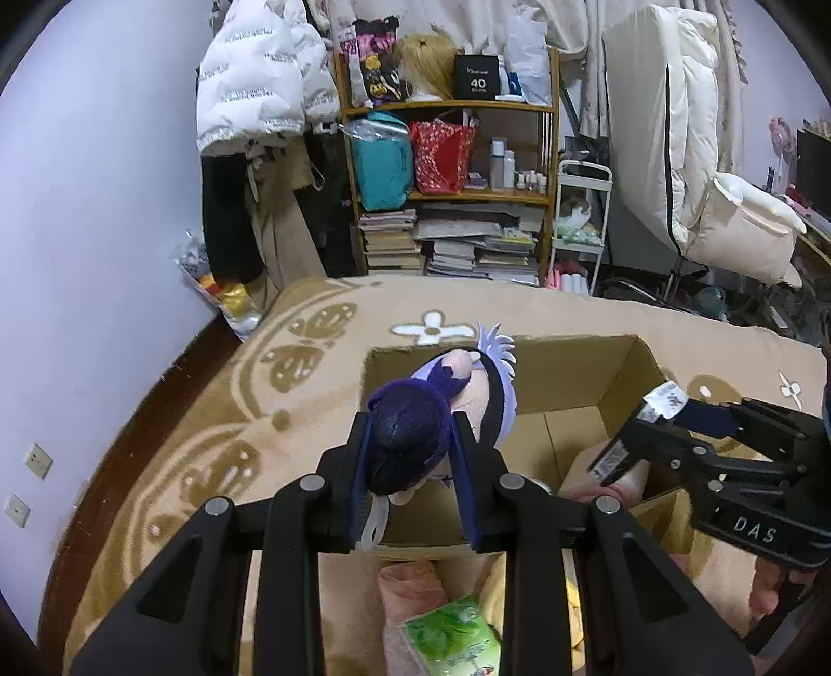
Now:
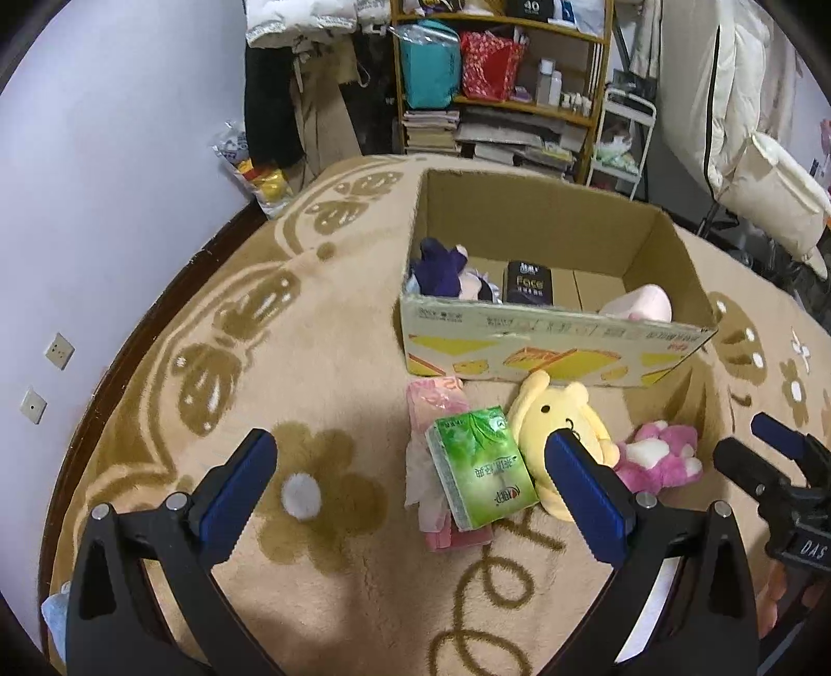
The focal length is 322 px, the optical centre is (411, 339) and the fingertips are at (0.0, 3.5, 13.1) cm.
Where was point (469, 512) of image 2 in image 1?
out of view
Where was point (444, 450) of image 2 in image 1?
[416, 646]
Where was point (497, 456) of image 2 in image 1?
[469, 645]
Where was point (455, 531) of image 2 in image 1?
out of view
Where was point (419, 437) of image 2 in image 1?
[394, 625]
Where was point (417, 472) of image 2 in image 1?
[395, 656]
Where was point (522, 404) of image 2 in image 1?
[492, 591]
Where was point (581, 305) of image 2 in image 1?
[555, 457]
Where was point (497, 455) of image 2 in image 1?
[468, 643]
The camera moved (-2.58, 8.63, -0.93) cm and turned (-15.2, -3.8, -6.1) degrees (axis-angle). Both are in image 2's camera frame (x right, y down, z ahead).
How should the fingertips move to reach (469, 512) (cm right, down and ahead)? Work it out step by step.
Match in image 1: out of view, so can't triangulate
Estimated depth: about 16.5 cm
Right of the camera: about 3.4 cm
Down from the camera: about 10.0 cm
From the fingertips = (right, down, depth) - fingertips = (3.4, 10.0, 16.5) - (0.0, 3.5, 13.1) = (3.4, 6.5, 3.4) cm
Is that point where the fingertips would close? no
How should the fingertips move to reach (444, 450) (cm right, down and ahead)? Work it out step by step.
Match in image 1: (416, 646)
Lens distortion: too large to triangulate
Estimated depth: about 18.8 cm
Right of the camera: about 2.1 cm
Down from the camera: about 6.8 cm
From the fingertips = (right, down, depth) - fingertips = (2.1, 6.8, 18.8) - (0.0, 3.5, 13.1) = (2.1, 3.3, 5.7) cm
Is that point where the fingertips would close? no
